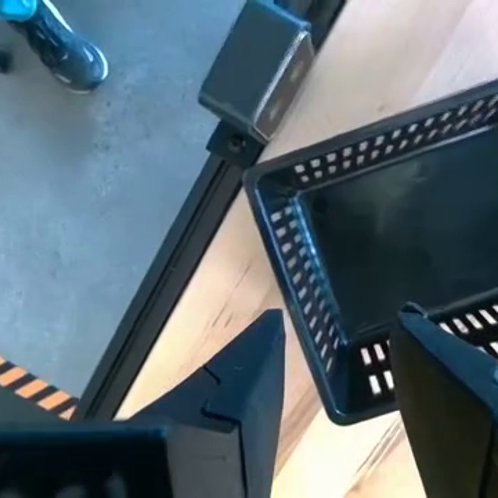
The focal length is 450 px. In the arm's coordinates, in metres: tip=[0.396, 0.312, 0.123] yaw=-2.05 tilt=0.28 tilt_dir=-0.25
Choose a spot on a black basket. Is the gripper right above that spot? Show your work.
Black basket: pixel (487, 209)
Where the gripper would land: (332, 265)
Offset right in the picture ≈ 0.076 m
Offset up in the picture ≈ 0.028 m
Picture right, in the arm's axes = (cos(yaw), sin(yaw)) = (cos(-2.05), sin(-2.05)) = (-0.461, -0.887)
Picture up, in the arm's axes = (-sin(yaw), cos(yaw)) = (0.887, -0.461)
Move = offset right × picture right + offset up × picture up = 0.076 × (-0.461, -0.887) + 0.028 × (0.887, -0.461) = (-0.010, -0.080) m
Goal = tip + move = (0.396, 0.312) + (-0.010, -0.080) = (0.386, 0.232) m
Length of the move = √((-0.010)² + (-0.080)²) = 0.081 m
Lined up (within 0.02 m)? 0.081 ≥ 0.02, so no
